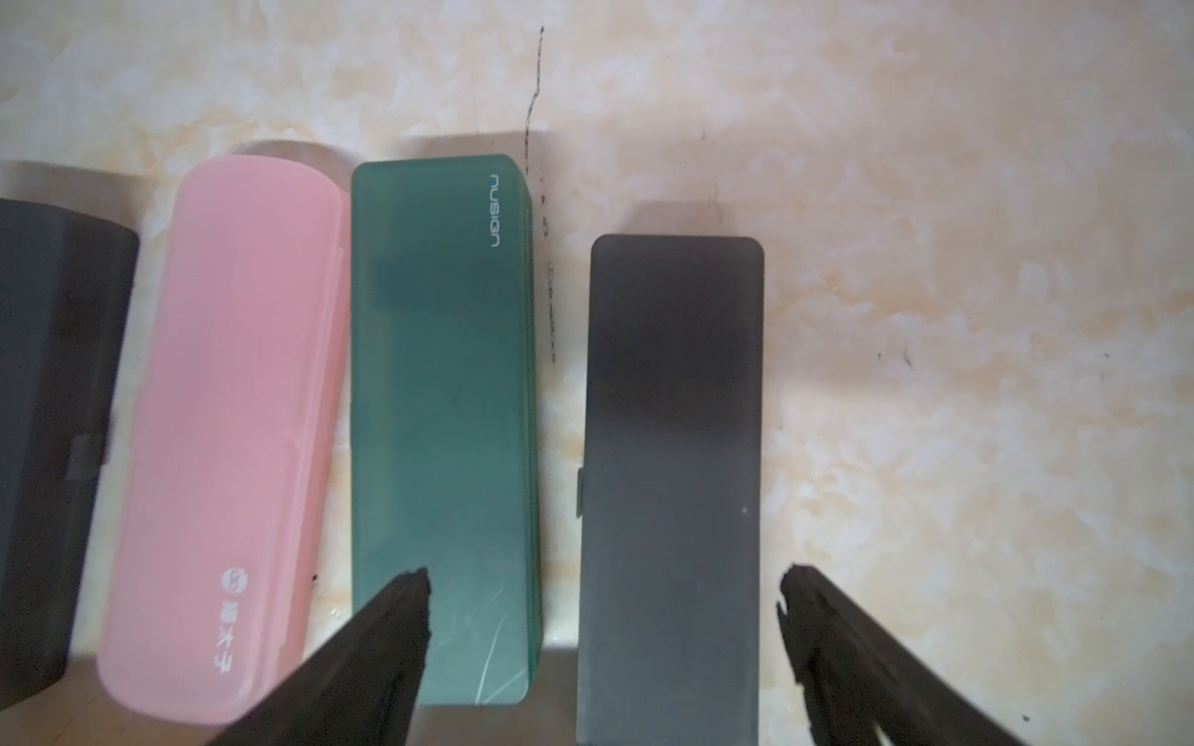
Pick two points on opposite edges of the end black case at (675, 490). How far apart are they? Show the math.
Real span ≈ 7.0 cm
Edges: (578, 489), (760, 492)
Apparent span = √((760 - 578)² + (492 - 489)²) = 182 px
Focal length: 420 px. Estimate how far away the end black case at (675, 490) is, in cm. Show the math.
Distance from the camera = focal length × real span / apparent span = 420 × 7.0 / 182 = 16.2 cm
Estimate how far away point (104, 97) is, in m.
0.208
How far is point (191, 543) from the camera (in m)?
0.173
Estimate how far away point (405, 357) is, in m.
0.169
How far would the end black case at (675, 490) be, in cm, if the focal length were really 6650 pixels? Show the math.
Distance from the camera = focal length × real span / apparent span = 6650 × 7.0 / 182 = 255.8 cm
